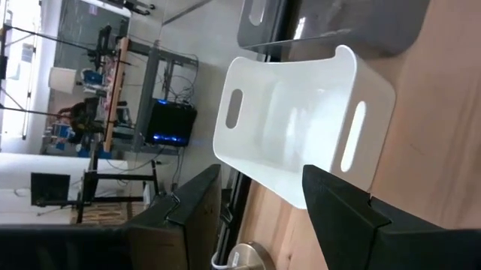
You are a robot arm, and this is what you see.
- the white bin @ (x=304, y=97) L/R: right
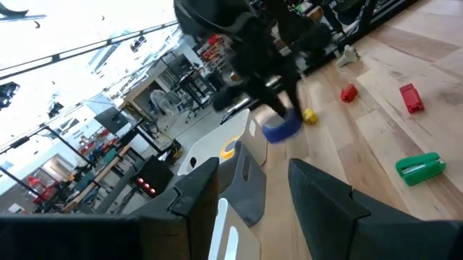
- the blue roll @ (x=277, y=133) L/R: right
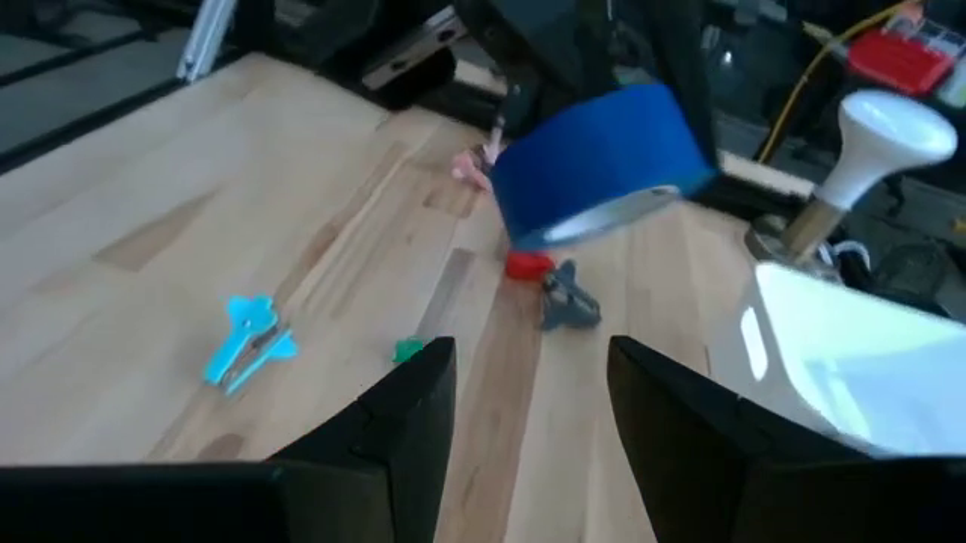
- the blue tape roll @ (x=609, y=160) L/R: right
